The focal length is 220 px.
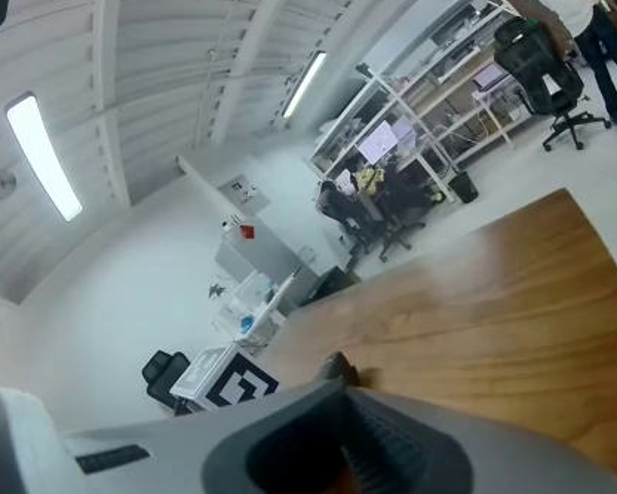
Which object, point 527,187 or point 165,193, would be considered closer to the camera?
point 527,187

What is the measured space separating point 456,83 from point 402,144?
1027 mm

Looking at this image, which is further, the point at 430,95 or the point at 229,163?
the point at 229,163

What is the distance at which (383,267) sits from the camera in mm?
2295

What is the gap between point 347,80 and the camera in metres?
3.769

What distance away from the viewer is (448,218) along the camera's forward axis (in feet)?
6.294

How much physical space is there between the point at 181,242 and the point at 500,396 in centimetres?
283.1

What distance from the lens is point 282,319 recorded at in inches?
63.40

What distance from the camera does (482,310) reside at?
0.205m

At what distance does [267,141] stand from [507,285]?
4.053 metres

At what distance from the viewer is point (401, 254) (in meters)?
2.184

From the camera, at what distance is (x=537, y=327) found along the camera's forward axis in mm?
133

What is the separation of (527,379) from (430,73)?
3321mm

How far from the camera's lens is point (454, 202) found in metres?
2.066

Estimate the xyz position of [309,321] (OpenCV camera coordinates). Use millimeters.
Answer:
(-1, 228, 666)

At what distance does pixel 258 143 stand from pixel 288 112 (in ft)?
2.384

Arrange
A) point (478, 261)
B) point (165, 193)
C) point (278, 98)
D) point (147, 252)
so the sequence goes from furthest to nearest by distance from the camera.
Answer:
1. point (278, 98)
2. point (165, 193)
3. point (147, 252)
4. point (478, 261)

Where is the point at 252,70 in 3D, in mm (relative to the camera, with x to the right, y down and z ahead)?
(-730, -2151, 2396)

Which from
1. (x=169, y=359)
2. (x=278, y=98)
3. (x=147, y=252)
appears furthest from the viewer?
(x=278, y=98)

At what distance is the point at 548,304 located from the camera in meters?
0.137

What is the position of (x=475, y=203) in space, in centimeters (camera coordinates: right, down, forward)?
(151.1, -43.2, 170.9)

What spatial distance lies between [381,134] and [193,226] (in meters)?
2.603

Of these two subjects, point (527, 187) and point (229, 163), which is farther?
point (229, 163)
